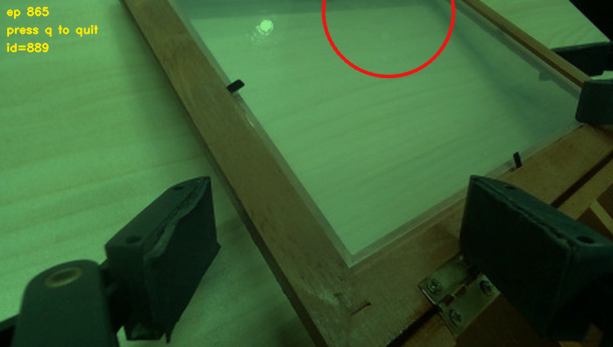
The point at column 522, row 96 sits 25.8 cm from the camera.
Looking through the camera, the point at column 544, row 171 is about 13.0 cm away.
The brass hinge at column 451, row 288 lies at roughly 7.9 cm from the camera.
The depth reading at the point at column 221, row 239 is 12.3 cm.
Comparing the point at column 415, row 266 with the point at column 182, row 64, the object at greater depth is the point at column 182, row 64.
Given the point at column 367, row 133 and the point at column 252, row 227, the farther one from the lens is the point at column 367, row 133.
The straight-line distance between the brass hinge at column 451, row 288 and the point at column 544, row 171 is 8.6 cm.
